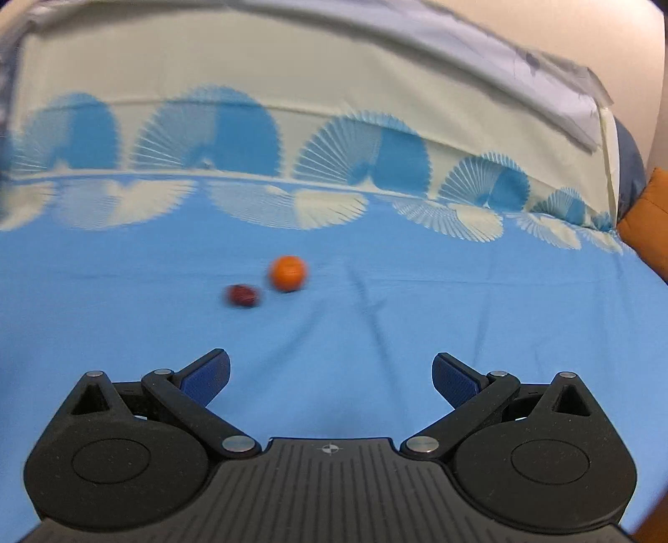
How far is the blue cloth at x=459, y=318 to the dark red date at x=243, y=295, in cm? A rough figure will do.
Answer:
About 23 centimeters apart.
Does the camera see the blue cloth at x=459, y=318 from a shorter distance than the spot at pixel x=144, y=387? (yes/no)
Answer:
No
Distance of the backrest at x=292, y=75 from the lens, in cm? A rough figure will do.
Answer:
It's about 46 centimeters away.
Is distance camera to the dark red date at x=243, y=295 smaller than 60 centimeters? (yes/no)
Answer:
Yes
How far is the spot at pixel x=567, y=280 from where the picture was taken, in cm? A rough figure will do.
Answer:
Maybe 44 centimeters.
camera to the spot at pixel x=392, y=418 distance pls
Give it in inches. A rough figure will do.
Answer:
Maybe 8 inches.
